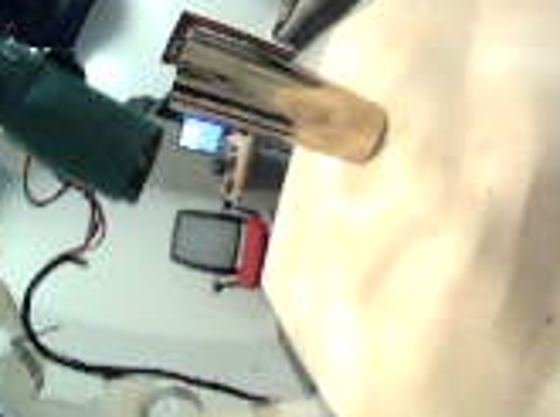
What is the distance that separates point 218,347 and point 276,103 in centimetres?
203.7

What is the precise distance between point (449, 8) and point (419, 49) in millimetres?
77

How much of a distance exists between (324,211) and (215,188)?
2.26 metres

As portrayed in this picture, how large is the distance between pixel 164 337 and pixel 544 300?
2116 millimetres

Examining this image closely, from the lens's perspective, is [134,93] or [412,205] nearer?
[412,205]

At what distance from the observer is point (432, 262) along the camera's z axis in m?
0.23

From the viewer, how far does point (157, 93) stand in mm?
3151

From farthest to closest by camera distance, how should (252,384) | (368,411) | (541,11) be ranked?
(252,384) → (368,411) → (541,11)

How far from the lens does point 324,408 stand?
1.200 feet

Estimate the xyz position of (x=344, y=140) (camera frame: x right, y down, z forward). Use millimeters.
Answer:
(84, -91, 326)

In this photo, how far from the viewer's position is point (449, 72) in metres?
0.23

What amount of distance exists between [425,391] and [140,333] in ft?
6.53

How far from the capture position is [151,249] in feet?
6.89

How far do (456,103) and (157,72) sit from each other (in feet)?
12.44

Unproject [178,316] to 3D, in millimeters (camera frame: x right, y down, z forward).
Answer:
(-808, 817, 1898)

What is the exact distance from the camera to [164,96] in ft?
8.96

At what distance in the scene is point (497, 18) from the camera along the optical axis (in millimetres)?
166

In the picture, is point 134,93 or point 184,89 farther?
point 134,93

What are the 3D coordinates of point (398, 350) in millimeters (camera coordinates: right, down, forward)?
(124, 166, 246)

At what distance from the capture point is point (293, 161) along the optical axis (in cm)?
67.1

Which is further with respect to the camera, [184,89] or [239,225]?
[239,225]

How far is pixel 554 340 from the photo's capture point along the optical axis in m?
0.10

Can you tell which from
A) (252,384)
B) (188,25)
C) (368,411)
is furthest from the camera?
(188,25)
